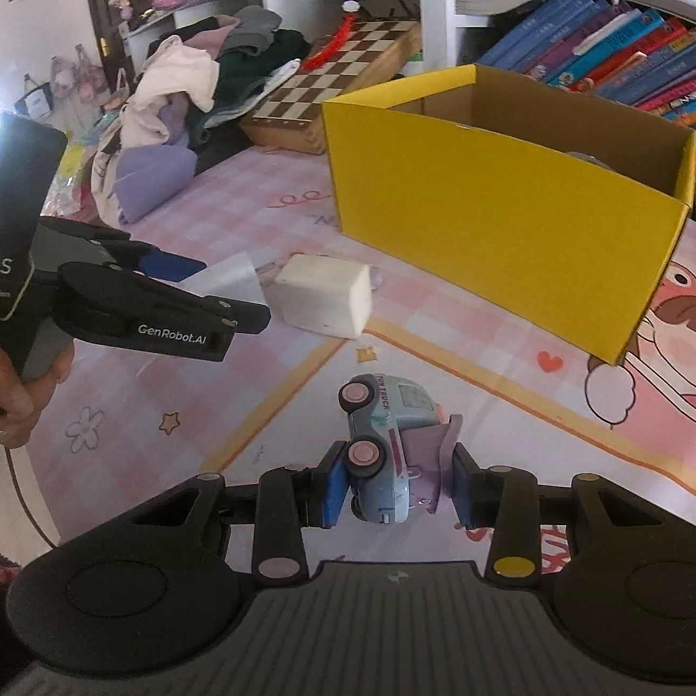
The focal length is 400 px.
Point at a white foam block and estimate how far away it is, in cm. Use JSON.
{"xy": [324, 293], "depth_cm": 22.7}
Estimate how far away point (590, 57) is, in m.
0.36
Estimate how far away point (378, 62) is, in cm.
42.8
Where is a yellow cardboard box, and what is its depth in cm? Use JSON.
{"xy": [452, 170], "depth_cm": 21.0}
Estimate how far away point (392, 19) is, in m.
0.46
